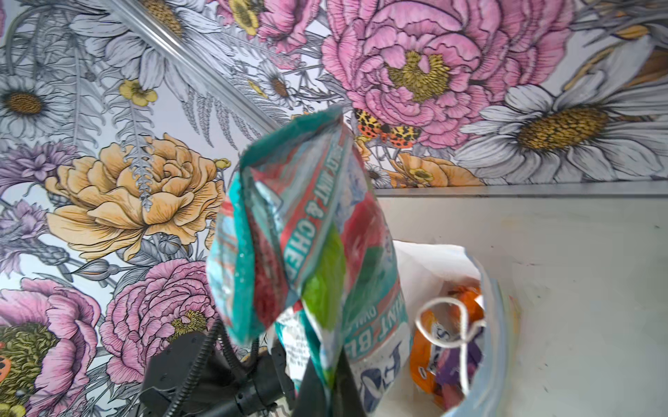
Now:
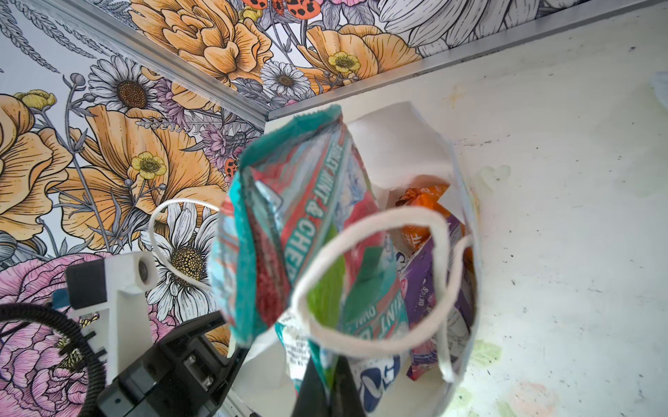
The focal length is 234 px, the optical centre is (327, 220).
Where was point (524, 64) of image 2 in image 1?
[568, 214]
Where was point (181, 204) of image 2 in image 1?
hidden
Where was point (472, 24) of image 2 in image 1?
[527, 175]
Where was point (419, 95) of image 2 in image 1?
[479, 212]
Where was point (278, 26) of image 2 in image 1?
[379, 147]
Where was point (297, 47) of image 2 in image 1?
[389, 159]
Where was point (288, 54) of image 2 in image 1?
[380, 162]
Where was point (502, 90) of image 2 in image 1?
[549, 228]
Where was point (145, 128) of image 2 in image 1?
hidden
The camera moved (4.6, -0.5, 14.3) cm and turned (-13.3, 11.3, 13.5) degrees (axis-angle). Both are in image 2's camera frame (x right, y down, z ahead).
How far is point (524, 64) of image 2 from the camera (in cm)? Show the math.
Match in image 1: (568, 214)
Lens distortion: small, but non-square pixels can throw off triangulation
Estimated depth: about 31.3 cm
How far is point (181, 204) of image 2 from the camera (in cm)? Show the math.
Match in image 1: hidden, so can't triangulate
Estimated depth: about 60.6 cm
